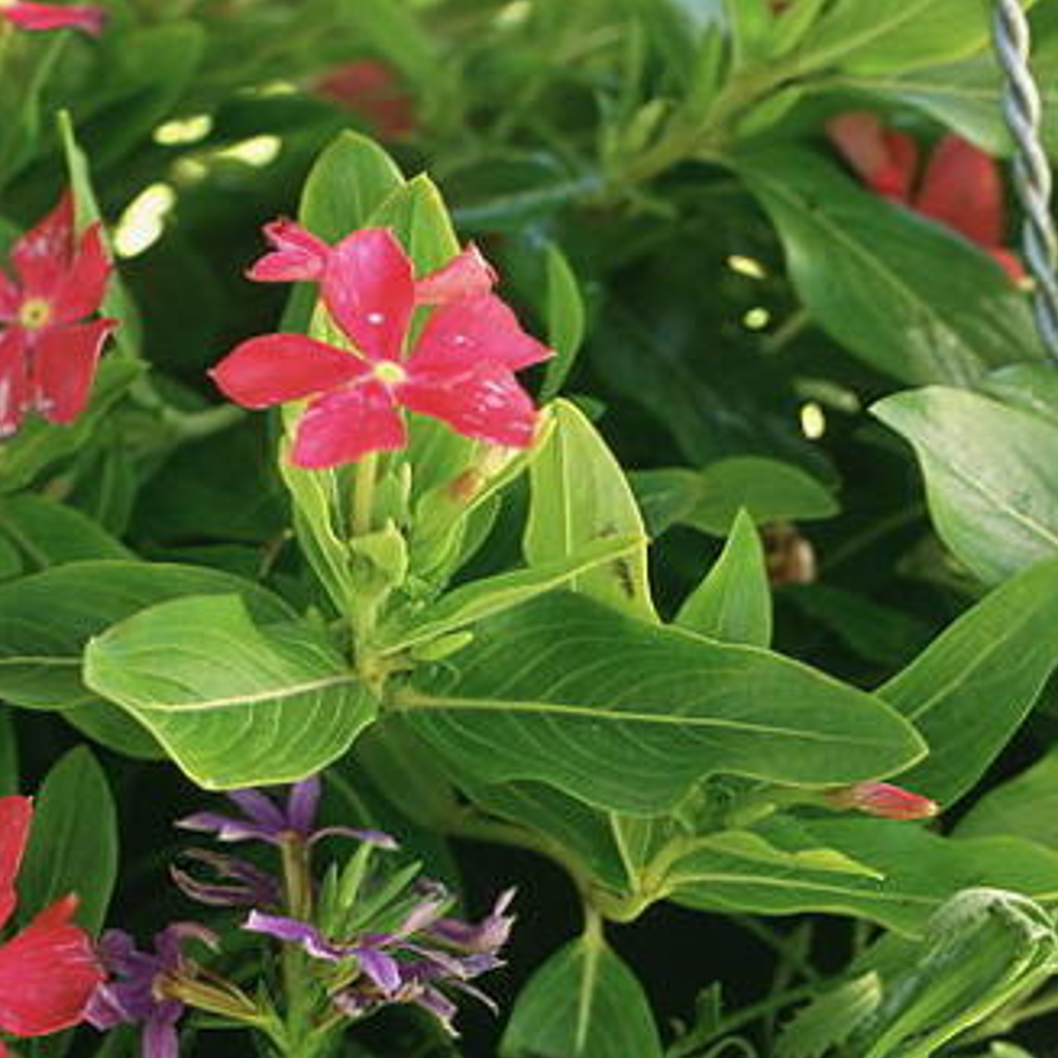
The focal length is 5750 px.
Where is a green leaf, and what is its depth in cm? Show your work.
Pixel: (642, 710)
Edges: (396, 690), (914, 742)
Span in the image = sqrt((914 - 396)^2 + (742 - 690)^2) = 521 px
Actual span: about 6.8 cm
Depth = focal length * actual span / span in the image = 5750 * 6.8 / 521 = 75.0 cm
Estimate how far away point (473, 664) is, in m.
0.761
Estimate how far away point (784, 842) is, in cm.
78.4
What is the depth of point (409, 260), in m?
0.736
